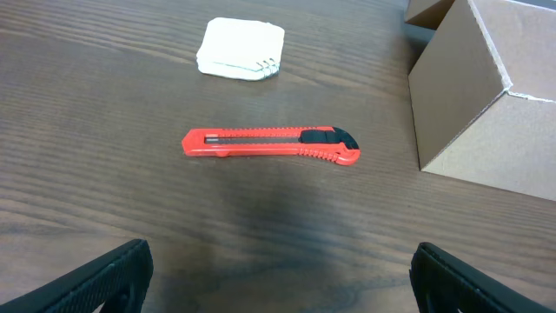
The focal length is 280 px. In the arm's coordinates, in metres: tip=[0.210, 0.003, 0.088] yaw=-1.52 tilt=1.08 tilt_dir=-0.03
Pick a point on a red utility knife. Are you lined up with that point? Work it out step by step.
Red utility knife: pixel (325, 143)
Where the gripper would land, going straight down: (257, 302)
Offset right in the image ≈ 0.051 m
Offset up in the image ≈ 0.121 m
Image right, in the arm's axes = (cos(yaw), sin(yaw)) = (cos(-1.52), sin(-1.52)) = (0.051, -0.999)
Image up, in the arm's axes = (-sin(yaw), cos(yaw)) = (0.999, 0.051)
Move = offset right × image right + offset up × image up = 0.051 × (0.051, -0.999) + 0.121 × (0.999, 0.051) = (0.123, -0.045) m
Target = tip + move = (0.210, 0.003) + (0.123, -0.045) = (0.333, -0.042) m
Length of the move = √(0.123² + (-0.045)²) = 0.131 m
Lined up (within 0.02 m)? 0.131 ≥ 0.02, so no
